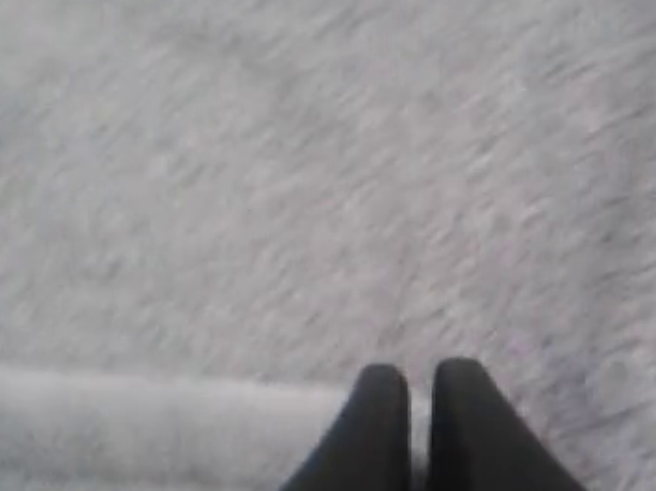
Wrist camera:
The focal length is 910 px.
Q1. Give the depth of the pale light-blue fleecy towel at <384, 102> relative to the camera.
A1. Estimated at 14.4 cm.

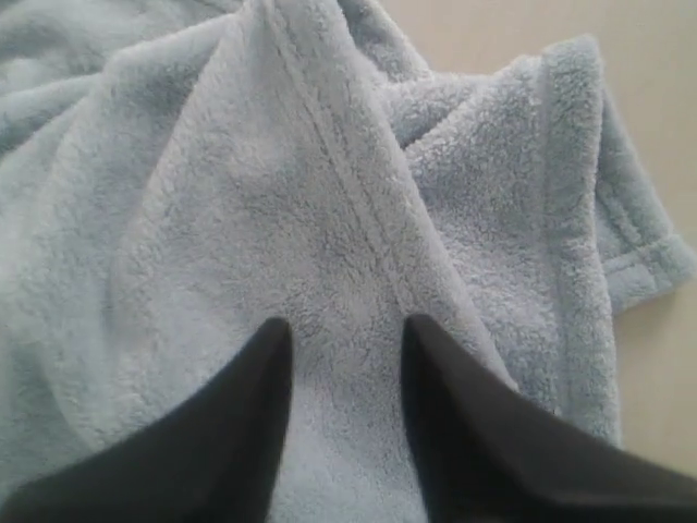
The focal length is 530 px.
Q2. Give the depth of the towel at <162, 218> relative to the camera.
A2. Estimated at 20.5 cm.

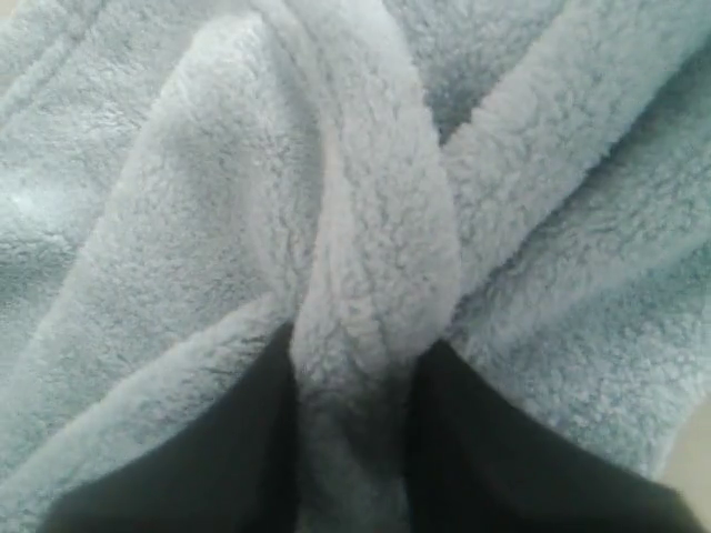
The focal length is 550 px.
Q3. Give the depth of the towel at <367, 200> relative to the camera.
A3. Estimated at 12.2 cm.

